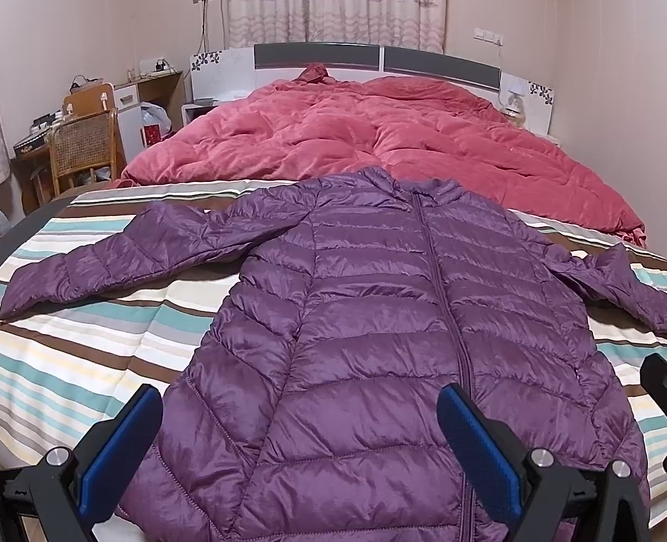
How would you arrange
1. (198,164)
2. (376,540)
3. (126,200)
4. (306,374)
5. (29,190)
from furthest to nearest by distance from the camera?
(29,190)
(198,164)
(126,200)
(306,374)
(376,540)

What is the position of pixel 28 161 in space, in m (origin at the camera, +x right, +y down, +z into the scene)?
(-1.688, -0.682, 1.208)

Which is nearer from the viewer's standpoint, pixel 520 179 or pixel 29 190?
pixel 520 179

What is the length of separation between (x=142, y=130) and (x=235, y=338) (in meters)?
2.274

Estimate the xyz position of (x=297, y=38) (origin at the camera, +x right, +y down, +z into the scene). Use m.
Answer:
(-0.212, -1.706, 1.994)

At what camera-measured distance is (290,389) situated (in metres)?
0.209

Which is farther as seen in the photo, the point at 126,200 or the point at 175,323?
the point at 126,200

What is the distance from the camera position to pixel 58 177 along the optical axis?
3.613ft

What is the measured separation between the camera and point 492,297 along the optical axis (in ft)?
1.011

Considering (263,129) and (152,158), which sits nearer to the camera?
(152,158)

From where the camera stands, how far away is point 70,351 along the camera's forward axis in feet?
0.884

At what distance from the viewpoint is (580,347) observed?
0.846ft

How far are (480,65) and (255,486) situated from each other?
270.5 centimetres

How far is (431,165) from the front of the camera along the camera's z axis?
74.1 centimetres

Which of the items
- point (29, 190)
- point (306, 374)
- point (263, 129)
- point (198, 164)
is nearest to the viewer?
point (306, 374)

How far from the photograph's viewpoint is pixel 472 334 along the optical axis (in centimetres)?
25.7

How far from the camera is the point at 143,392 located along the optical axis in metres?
0.089

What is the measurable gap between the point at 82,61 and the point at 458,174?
8.235 ft

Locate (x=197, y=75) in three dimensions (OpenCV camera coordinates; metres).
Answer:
(-1.008, -1.559, 2.121)

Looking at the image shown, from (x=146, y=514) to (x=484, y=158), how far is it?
1039mm

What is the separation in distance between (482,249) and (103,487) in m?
0.432

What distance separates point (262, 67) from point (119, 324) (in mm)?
2382

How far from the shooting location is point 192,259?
1.181ft
